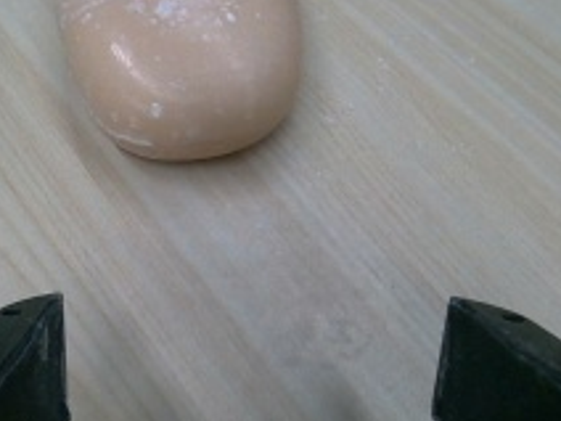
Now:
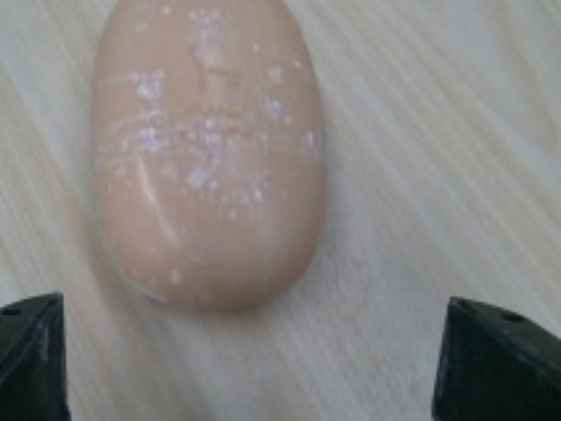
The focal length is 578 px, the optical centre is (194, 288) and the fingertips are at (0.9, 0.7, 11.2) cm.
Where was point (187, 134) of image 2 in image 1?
out of view
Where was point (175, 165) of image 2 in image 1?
out of view
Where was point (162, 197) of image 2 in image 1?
[132, 31]
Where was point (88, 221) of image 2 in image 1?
[62, 101]
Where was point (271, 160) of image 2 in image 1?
out of view
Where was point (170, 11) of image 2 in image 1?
out of view
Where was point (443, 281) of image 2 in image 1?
[440, 118]
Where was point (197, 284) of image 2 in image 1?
[179, 115]
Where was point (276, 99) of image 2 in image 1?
out of view
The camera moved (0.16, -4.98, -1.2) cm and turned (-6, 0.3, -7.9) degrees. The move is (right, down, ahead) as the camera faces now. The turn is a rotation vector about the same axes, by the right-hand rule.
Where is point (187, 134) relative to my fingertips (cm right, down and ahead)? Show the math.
Same point in image 1: out of view, so can't triangulate
Depth: about 13.4 cm
Right of the camera = (x - centre x) * depth / focal length = (187 - 194) * 13.4 / 578 = -0.2 cm
Down from the camera = (y - centre y) * depth / focal length = (134 - 288) * 13.4 / 578 = -3.6 cm
From the fingertips = (right, down, depth) - fingertips = (-0.2, -3.6, 13.4) - (0.9, 0.7, 11.2) = (-1.1, -4.3, 2.2) cm
Between the fingers? no
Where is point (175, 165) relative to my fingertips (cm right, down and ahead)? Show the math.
Same point in image 1: out of view, so can't triangulate
Depth: about 13.2 cm
Right of the camera = (x - centre x) * depth / focal length = (175 - 194) * 13.2 / 578 = -0.4 cm
Down from the camera = (y - centre y) * depth / focal length = (165 - 288) * 13.2 / 578 = -2.8 cm
From the fingertips = (right, down, depth) - fingertips = (-0.4, -2.8, 13.2) - (0.9, 0.7, 11.2) = (-1.3, -3.5, 2.0) cm
Between the fingers? no
